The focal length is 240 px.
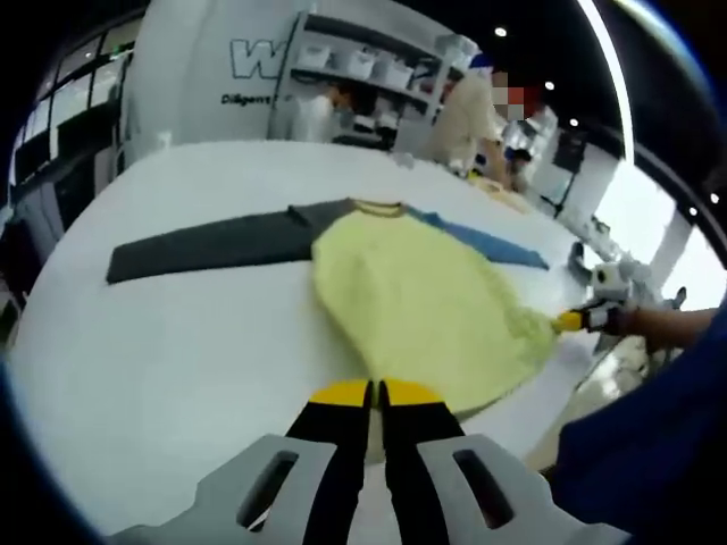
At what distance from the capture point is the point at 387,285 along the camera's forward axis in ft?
0.94

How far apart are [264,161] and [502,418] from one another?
0.79 m

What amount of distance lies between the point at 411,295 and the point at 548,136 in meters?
5.42

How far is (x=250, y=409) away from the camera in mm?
157

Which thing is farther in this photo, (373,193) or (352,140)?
(352,140)

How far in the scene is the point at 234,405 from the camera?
15.4 cm

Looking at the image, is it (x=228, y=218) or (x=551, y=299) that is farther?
(x=551, y=299)

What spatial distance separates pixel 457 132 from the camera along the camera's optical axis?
1.30 m

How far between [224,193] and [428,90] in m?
2.65

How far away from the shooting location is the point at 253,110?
74.01 inches

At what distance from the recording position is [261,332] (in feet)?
0.71

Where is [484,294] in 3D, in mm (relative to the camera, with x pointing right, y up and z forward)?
(178, -33, 346)

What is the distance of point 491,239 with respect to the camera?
0.57m

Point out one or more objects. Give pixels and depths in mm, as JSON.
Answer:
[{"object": "white table", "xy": [170, 352], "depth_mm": 163}, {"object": "dark grey sleeve", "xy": [216, 248], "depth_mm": 286}, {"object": "blue sleeve", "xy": [489, 244], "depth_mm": 531}]

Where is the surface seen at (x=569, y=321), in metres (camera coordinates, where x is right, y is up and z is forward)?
(0.326, -0.079, 0.288)

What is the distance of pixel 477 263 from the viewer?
1.358 feet

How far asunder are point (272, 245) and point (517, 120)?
4044mm

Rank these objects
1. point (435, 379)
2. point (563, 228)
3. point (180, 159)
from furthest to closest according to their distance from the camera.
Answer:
point (563, 228) > point (180, 159) > point (435, 379)
